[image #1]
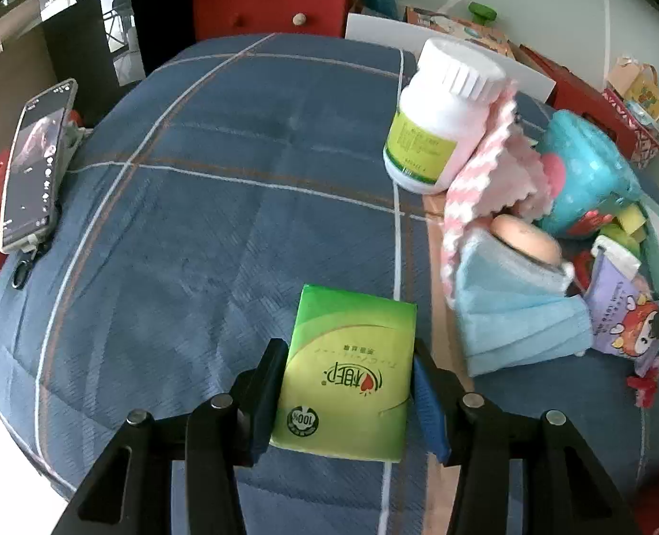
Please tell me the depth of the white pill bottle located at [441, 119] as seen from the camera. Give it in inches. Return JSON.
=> {"result_in": 5.5}
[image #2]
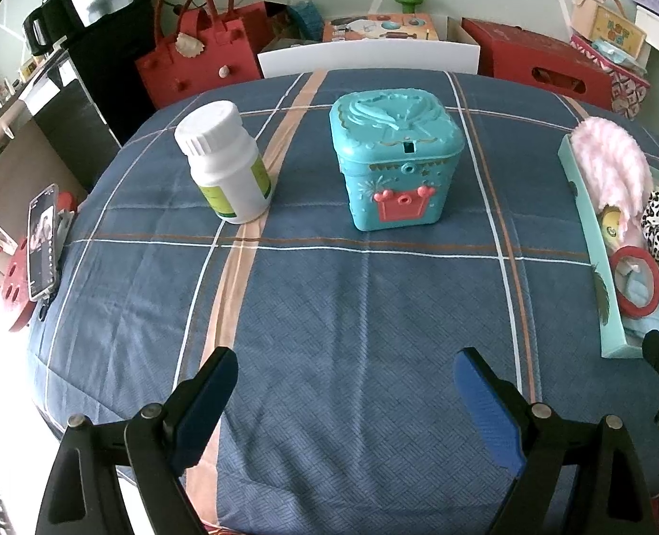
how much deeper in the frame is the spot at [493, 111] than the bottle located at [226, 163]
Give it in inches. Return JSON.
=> {"result_in": 3.7}
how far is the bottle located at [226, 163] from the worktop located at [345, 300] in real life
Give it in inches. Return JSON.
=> {"result_in": 5.2}
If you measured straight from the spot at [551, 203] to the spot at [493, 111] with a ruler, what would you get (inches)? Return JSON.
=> {"result_in": 6.4}
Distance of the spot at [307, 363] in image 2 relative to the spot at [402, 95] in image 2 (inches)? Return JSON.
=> {"result_in": 7.5}
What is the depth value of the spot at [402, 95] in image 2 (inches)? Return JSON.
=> {"result_in": 6.8}
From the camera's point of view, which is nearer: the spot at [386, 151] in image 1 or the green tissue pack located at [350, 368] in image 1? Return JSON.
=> {"result": "green tissue pack located at [350, 368] in image 1"}
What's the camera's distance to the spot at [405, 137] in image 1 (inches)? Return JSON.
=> {"result_in": 6.5}
